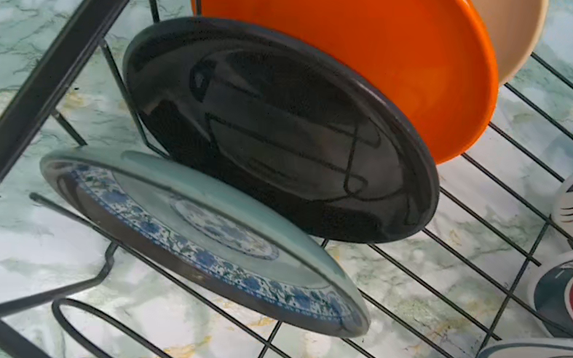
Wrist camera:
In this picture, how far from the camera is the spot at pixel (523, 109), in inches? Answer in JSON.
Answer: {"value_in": 13.6}
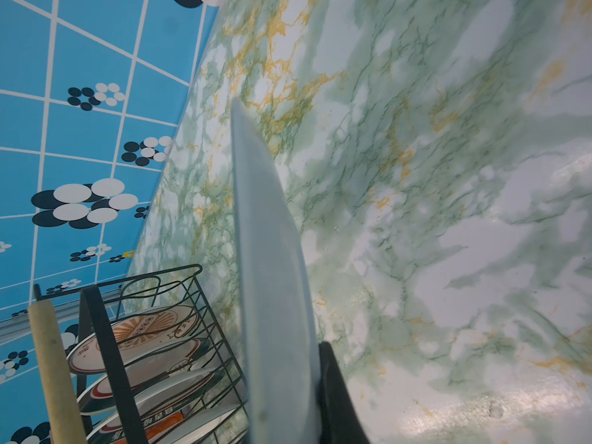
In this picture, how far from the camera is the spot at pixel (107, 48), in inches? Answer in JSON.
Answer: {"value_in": 13.2}
